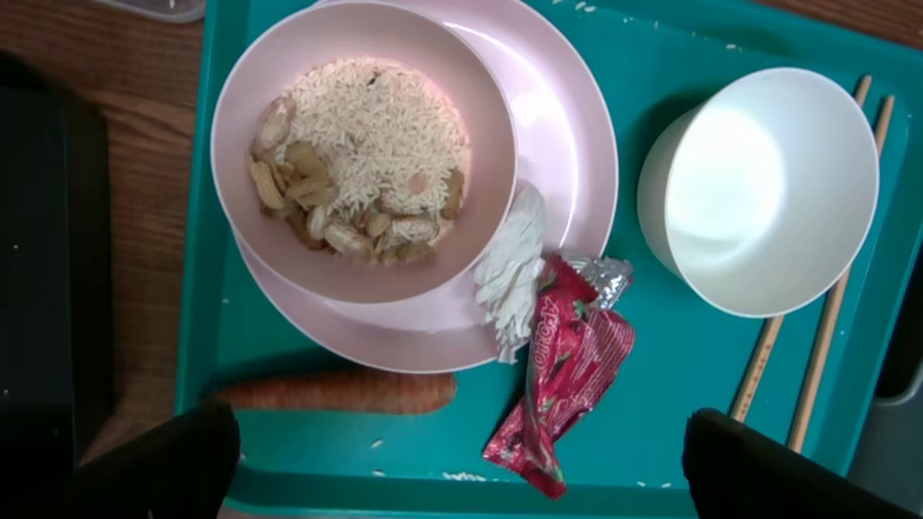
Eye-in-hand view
<question>In the approach direction, what's the distance between the fingertips and the white bowl at (757, 186)?</question>
<answer>19.2 centimetres</answer>
<question>Where do I need to move, side to side and up and down, to be pointing at the rice?</question>
<answer>left by 3.9 centimetres, up by 3.7 centimetres</answer>
<question>Give the lateral move that would center the gripper on the white bowl at (757, 186).</question>
<answer>right by 17.2 centimetres</answer>
<question>how much further does the gripper need to advance to be level with the rice</question>
<answer>15.0 centimetres</answer>
